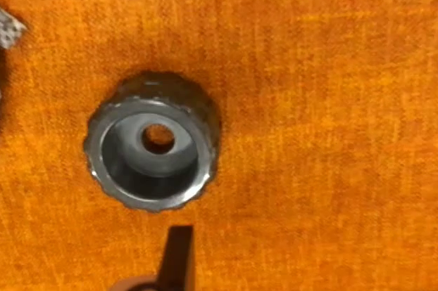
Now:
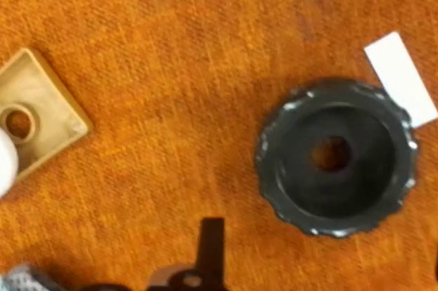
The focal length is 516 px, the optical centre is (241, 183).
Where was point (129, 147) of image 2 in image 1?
out of view
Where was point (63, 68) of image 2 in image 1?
out of view
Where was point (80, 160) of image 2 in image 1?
out of view
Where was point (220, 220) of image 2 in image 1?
on the gripper
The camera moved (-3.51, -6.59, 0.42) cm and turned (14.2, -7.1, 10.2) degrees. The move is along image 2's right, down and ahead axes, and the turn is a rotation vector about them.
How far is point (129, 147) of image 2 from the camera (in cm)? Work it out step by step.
Match in image 1: out of view, so can't triangulate
Depth by eye ≈ 22.6 cm
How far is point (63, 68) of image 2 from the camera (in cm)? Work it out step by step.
Match in image 1: out of view, so can't triangulate
Depth by eye ≈ 22.1 cm
